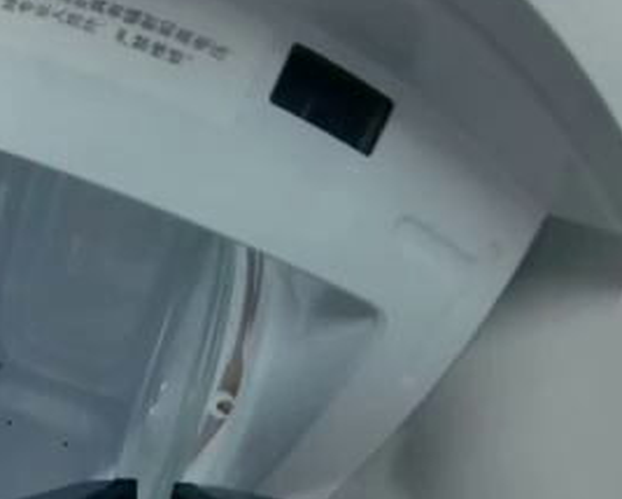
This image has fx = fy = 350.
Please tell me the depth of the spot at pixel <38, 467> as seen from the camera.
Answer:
0.22 metres.
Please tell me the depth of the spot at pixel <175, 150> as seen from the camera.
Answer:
0.07 metres.
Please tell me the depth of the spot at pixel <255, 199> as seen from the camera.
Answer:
0.08 metres.
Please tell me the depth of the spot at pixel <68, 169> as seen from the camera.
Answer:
0.06 metres.
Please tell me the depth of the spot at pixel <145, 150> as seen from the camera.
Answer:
0.07 metres.
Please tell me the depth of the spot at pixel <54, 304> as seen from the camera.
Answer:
0.28 metres.
